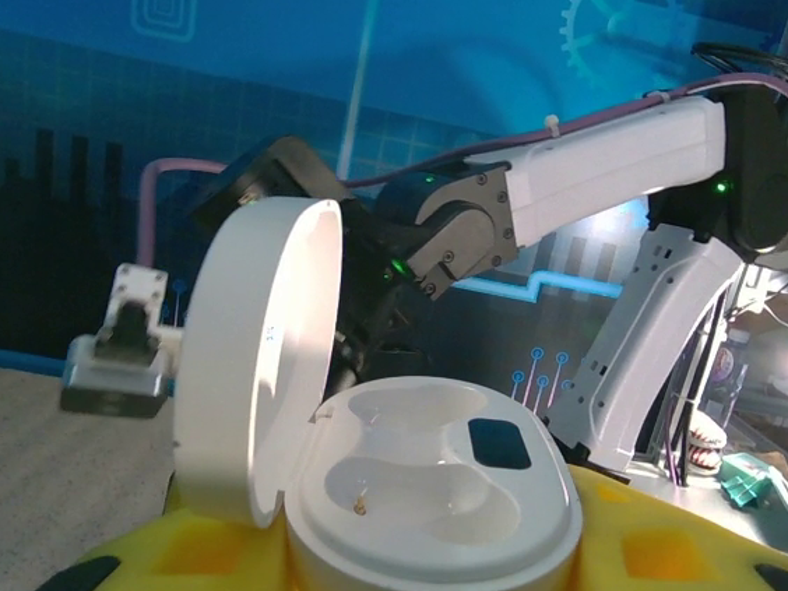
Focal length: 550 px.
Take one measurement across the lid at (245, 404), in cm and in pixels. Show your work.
Actual span ≈ 4.1 cm
Opposite edges: (225, 518), (283, 197)
Apparent span = √((283 - 225)² + (518 - 197)²) = 326 px
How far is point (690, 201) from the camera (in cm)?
41.1
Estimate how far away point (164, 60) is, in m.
0.666
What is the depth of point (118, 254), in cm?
72.3
